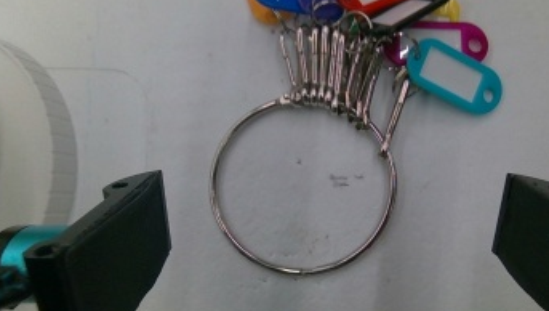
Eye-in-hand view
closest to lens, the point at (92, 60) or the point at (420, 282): point at (420, 282)
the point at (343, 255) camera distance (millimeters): 154
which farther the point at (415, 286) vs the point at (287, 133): point at (287, 133)
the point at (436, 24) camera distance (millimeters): 153
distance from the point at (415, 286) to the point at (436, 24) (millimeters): 116
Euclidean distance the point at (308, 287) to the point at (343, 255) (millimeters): 22
